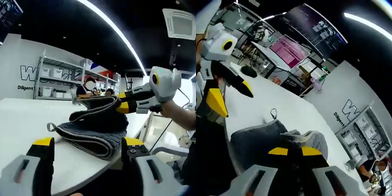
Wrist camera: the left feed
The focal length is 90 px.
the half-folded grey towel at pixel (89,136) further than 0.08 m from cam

Yes.

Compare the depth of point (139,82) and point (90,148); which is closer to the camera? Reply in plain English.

Of the two, point (139,82) and point (90,148), the one nearest the camera is point (90,148).

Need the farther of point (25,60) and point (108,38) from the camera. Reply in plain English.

For point (25,60) versus point (108,38), the deeper object is point (108,38).

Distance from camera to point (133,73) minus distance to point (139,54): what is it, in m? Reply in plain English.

The distance from the camera to point (133,73) exceeds that to point (139,54) by 2.0 m.

